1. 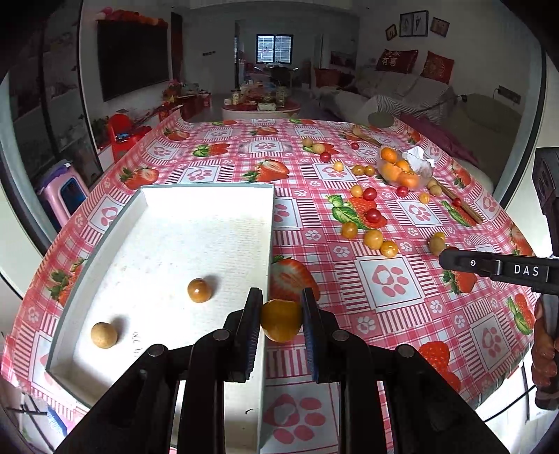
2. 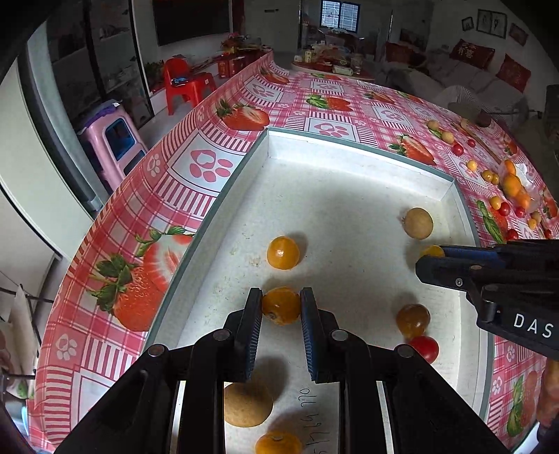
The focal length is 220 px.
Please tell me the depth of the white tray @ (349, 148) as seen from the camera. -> 190 millimeters.
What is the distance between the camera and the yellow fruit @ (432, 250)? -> 127 millimeters.
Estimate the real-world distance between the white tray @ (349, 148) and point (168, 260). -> 188 millimeters.
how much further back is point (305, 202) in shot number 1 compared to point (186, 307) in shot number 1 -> 133 millimeters.
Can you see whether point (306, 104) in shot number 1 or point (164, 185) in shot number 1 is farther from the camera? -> Point (306, 104) in shot number 1.
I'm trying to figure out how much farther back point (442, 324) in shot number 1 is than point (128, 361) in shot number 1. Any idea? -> 43 millimeters.
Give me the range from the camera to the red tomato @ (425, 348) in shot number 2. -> 96 millimeters.
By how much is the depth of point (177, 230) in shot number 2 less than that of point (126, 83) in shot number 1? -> 1424 millimeters.
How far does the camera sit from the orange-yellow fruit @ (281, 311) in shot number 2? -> 111 millimeters.
